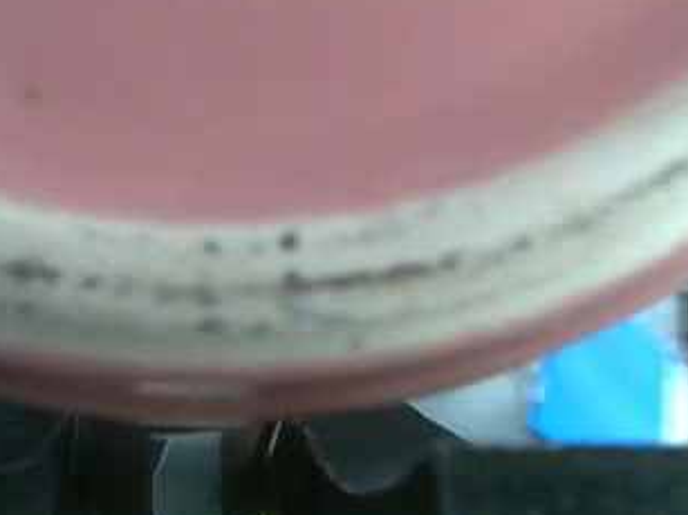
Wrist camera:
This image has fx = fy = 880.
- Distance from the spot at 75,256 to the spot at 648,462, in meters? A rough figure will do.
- about 0.03 m
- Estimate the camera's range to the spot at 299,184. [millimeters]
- about 53 mm
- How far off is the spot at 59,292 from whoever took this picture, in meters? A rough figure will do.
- about 0.05 m
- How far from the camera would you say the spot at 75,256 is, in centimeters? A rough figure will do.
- about 5 cm
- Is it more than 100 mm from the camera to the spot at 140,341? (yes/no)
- no
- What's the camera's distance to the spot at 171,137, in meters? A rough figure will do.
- about 0.05 m
